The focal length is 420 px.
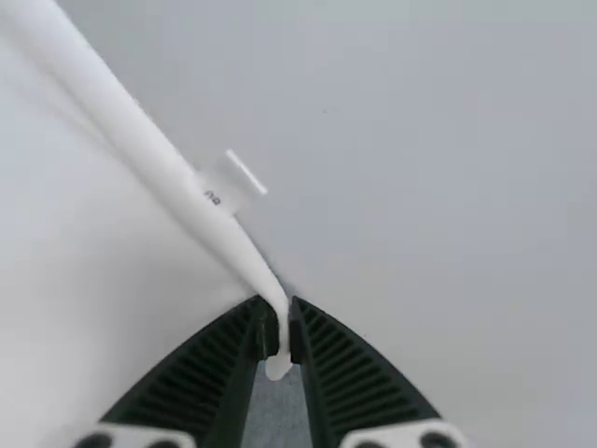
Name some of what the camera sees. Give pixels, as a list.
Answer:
- small label (232, 177)

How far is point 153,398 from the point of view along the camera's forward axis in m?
0.083

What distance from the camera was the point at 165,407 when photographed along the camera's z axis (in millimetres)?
81

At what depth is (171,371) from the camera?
0.091m
